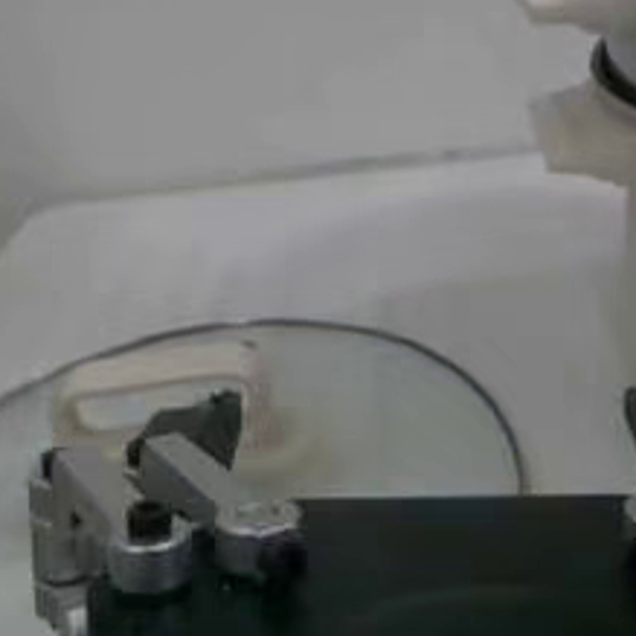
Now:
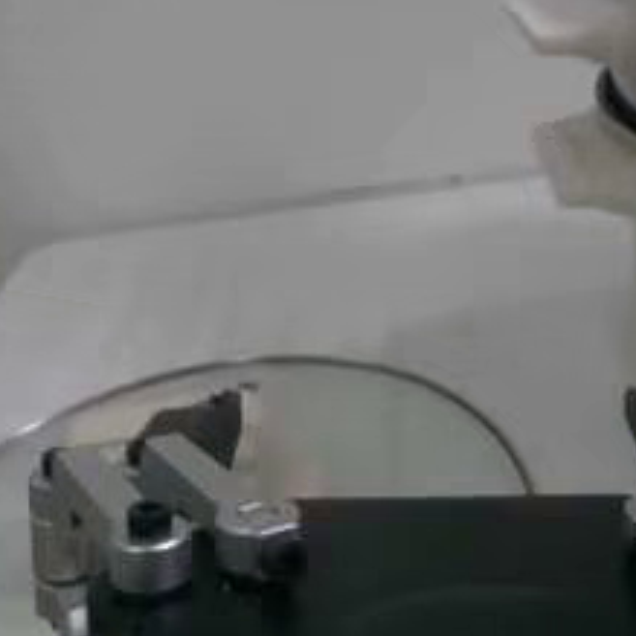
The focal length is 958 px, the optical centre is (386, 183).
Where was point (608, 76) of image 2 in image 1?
[603, 48]
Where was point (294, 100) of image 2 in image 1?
[296, 70]
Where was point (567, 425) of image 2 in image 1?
[555, 390]
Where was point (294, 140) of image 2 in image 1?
[295, 110]
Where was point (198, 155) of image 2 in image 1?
[200, 122]
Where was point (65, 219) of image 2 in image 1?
[66, 182]
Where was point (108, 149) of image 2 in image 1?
[111, 114]
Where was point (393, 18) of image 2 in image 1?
out of view
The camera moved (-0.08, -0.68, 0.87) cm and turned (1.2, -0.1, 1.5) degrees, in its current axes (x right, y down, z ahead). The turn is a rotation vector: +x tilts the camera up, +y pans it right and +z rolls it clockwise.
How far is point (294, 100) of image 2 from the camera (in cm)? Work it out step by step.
Same point in image 1: (296, 70)
Lens distortion: small
Without the rotation = (296, 70) rotated by (-1.2, 0.1, -1.5) degrees = (295, 93)
Disparity in y = 93 - 100 = -7 px, too small to triangulate
Depth by eye: about 71.7 cm
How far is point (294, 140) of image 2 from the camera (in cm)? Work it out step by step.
Same point in image 1: (295, 110)
Lens distortion: small
Without the rotation = (295, 110) rotated by (-1.2, 0.1, -1.5) degrees = (295, 133)
Disparity in y = 133 - 140 = -7 px, too small to triangulate
Depth by eye: about 72.8 cm
